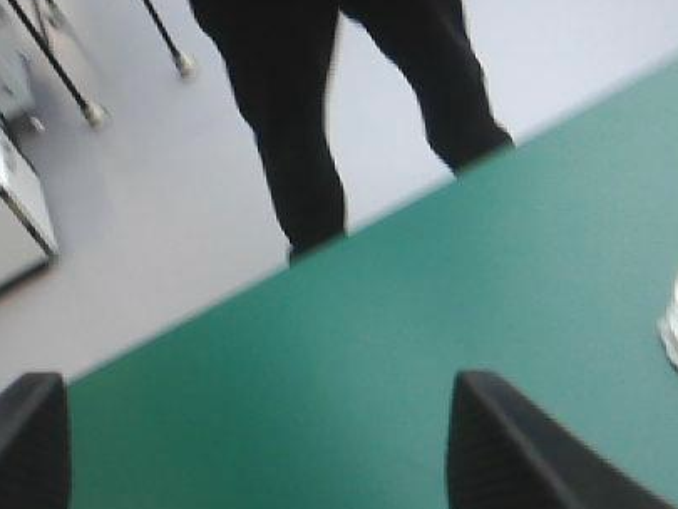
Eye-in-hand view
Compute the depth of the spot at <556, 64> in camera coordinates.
2126 millimetres.

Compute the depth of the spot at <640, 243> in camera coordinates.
680 millimetres.

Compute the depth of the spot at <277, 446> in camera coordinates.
663 millimetres.

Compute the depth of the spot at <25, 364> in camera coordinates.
2138 millimetres.

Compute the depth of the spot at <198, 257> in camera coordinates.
2195 millimetres.

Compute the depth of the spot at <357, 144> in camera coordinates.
2221 millimetres.

